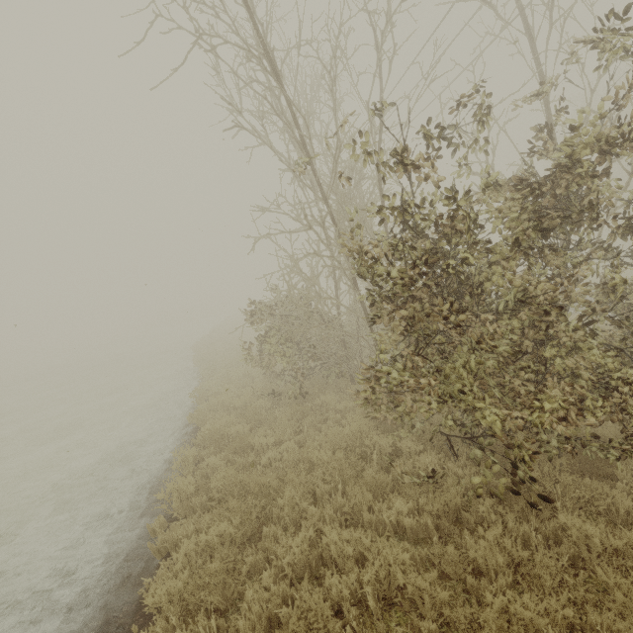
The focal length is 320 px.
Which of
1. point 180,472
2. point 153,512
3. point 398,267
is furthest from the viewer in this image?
point 180,472

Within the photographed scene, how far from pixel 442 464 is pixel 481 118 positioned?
5440mm

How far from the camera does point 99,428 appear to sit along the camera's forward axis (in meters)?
12.3

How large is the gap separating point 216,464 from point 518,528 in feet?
18.5

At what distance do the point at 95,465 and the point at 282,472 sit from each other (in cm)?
652

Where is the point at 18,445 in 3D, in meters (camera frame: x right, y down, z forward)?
(-11.42, 4.94, 12.12)

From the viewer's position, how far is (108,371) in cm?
2298

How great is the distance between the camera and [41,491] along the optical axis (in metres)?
8.45

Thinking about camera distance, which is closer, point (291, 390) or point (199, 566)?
point (199, 566)

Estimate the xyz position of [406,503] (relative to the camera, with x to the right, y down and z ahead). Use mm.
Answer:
(1347, 2820, 4762)

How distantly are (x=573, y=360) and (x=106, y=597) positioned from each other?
704 cm

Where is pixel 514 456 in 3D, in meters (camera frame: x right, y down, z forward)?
(2.55, 1.80, 4.07)

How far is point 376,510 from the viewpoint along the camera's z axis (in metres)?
4.89

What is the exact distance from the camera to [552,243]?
4211 mm

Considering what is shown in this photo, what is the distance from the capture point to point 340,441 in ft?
21.8

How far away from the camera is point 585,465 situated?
4.91 m

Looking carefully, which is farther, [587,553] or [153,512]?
[153,512]

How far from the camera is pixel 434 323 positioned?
4176 millimetres

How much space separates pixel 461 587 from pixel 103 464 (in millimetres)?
9438

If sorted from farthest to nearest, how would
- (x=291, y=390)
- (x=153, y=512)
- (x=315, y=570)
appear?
1. (x=291, y=390)
2. (x=153, y=512)
3. (x=315, y=570)

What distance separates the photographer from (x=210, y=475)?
6.92 meters

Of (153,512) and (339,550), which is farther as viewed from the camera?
(153,512)
